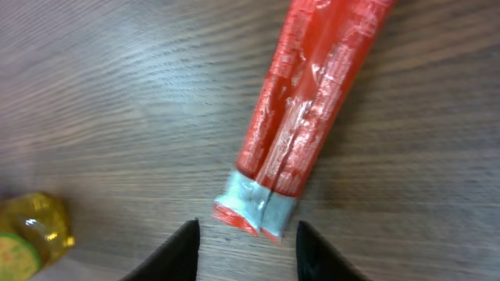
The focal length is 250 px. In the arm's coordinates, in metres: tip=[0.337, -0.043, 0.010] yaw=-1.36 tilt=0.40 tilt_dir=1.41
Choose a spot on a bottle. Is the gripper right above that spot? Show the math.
Bottle: pixel (37, 240)
Spot straight below the gripper: (256, 217)
Offset right in the picture ≈ -0.157 m
Offset up in the picture ≈ -0.056 m
Picture right, in the arm's axes = (cos(yaw), sin(yaw)) = (cos(-1.36), sin(-1.36)) = (0.209, -0.978)
Picture up, in the arm's axes = (-sin(yaw), cos(yaw)) = (0.978, 0.209)
Move = offset right · picture right + offset up · picture up = -0.157 · (0.209, -0.978) + (-0.056) · (0.978, 0.209) = (-0.088, 0.142) m
New position = tip + move = (0.337, -0.043) + (-0.088, 0.142) = (0.249, 0.099) m
Distance to move = √((-0.088)² + 0.142²) = 0.167 m
Lined up (within 0.02 m)? 0.167 ≥ 0.02, so no
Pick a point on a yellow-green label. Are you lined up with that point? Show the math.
Yellow-green label: pixel (19, 258)
Spot straight below the gripper: (256, 217)
Offset right in the picture ≈ -0.159 m
Offset up in the picture ≈ -0.063 m
Picture right, in the arm's axes = (cos(yaw), sin(yaw)) = (cos(-1.36), sin(-1.36)) = (0.209, -0.978)
Picture up, in the arm's axes = (-sin(yaw), cos(yaw)) = (0.978, 0.209)
Move = offset right · picture right + offset up · picture up = -0.159 · (0.209, -0.978) + (-0.063) · (0.978, 0.209) = (-0.095, 0.142) m
New position = tip + move = (0.337, -0.043) + (-0.095, 0.142) = (0.242, 0.099) m
Distance to move = √((-0.095)² + 0.142²) = 0.171 m
Lined up (within 0.02 m)? 0.171 ≥ 0.02, so no
